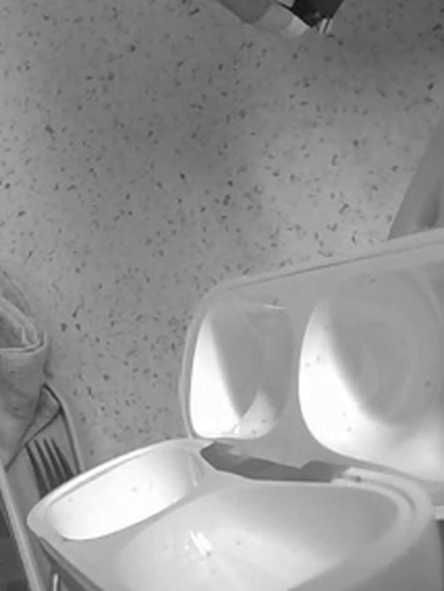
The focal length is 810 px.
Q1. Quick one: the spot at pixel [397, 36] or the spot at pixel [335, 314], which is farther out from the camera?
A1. the spot at pixel [397, 36]

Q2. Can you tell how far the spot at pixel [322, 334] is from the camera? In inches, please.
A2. 2.9 inches

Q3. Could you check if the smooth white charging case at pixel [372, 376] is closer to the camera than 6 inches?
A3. yep

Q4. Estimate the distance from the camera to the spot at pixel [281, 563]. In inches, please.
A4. 2.4 inches

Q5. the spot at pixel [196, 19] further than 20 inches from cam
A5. nope

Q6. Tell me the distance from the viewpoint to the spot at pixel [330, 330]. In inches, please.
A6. 2.9 inches

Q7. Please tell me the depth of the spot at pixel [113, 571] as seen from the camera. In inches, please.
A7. 2.7 inches

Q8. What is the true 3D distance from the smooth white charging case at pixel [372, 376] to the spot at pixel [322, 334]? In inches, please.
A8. 0.2 inches

